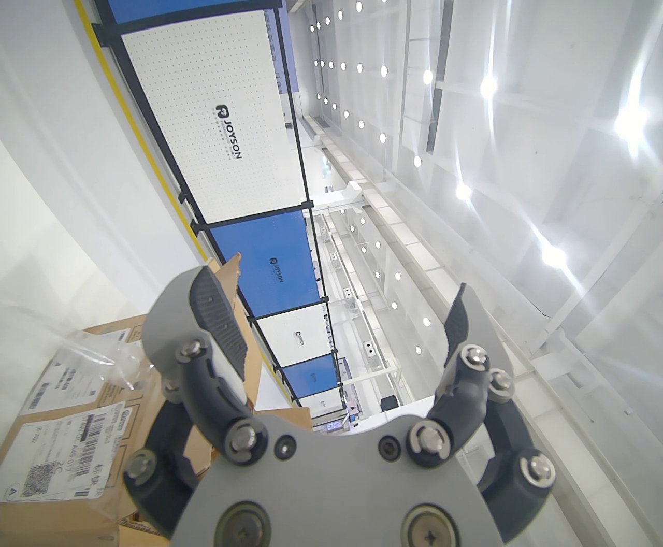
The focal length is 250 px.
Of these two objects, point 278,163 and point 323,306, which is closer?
point 278,163

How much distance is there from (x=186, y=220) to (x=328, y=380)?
3988mm

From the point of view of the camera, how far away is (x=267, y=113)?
6.428 ft

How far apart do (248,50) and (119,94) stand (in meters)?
0.948

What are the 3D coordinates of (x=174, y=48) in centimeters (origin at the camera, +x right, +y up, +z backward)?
(-112.1, 153.1, -155.8)

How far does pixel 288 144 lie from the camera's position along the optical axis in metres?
2.154

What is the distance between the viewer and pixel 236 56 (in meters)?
1.677

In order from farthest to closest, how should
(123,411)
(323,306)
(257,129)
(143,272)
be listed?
(323,306) > (257,129) > (143,272) > (123,411)

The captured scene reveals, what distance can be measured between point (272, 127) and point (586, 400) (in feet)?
24.026

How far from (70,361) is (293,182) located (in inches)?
92.85

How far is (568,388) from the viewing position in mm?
4862

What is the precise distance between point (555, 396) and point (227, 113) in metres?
7.233

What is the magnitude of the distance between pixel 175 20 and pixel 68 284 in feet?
6.966

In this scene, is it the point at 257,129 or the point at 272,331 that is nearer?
the point at 257,129

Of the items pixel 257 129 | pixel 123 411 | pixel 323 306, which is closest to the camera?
pixel 123 411

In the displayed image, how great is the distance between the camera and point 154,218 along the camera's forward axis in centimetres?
173.0

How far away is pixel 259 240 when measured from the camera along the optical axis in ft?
8.887

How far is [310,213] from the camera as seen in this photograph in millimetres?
2683

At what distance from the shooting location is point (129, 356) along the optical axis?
256 mm

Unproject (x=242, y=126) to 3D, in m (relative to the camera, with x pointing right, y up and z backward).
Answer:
(-0.784, 1.204, -1.971)

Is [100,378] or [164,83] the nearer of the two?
[100,378]

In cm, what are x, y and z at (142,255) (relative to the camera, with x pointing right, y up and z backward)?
(-123.6, 11.3, -151.4)

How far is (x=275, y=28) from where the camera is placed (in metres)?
1.635
